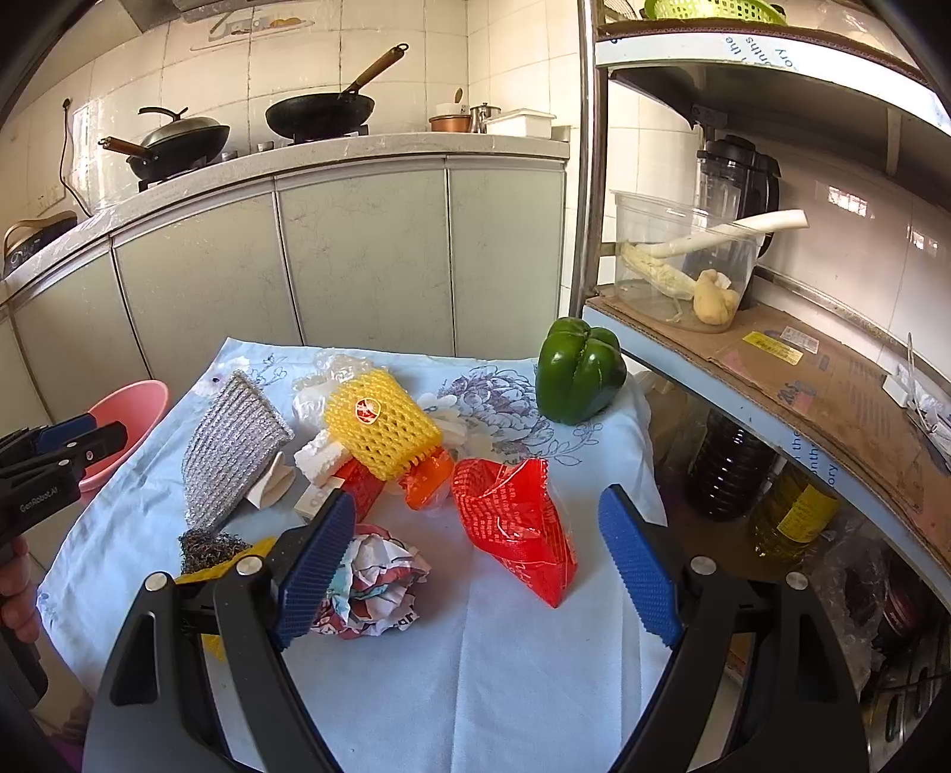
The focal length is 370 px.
Input: Does the green pepper at x=582, y=371 measure wider than 9 cm across?
Output: no
Input: Camera distance of the red wrapper at x=506, y=508 (cm)?
Output: 18.4
Input: Camera-to-cloth at x=497, y=680 range (cm)?
Output: 14.8
